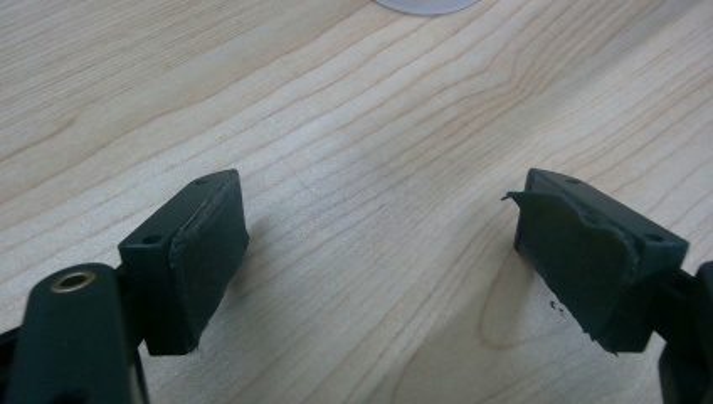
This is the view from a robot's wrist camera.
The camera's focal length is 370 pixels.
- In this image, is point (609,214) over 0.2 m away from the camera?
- no
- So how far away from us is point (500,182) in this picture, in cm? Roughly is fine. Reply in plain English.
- The z-distance from the camera to point (500,182) is 11 cm.
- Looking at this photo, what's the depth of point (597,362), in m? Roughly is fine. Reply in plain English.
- The depth of point (597,362) is 0.09 m.
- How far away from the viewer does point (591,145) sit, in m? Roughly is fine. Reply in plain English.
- The range from the camera to point (591,145) is 0.12 m.
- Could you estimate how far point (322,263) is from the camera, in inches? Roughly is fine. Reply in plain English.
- The range from the camera to point (322,263) is 4 in.
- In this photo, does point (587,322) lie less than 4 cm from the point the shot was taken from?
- no
